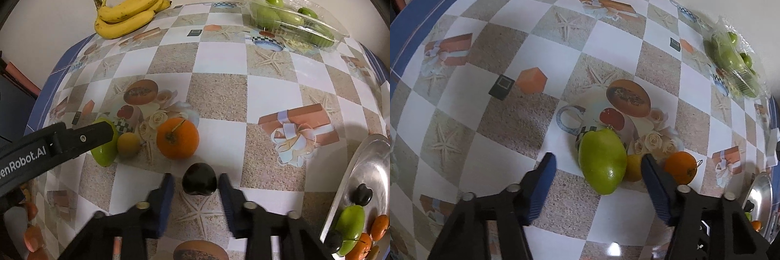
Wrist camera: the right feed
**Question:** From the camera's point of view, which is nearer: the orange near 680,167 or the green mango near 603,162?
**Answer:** The green mango.

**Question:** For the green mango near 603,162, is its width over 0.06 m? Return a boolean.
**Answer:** False

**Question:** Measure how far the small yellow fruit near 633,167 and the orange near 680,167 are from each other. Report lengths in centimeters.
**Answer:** About 4.8 cm.

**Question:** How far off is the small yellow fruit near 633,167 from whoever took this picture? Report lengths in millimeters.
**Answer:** About 136 mm.

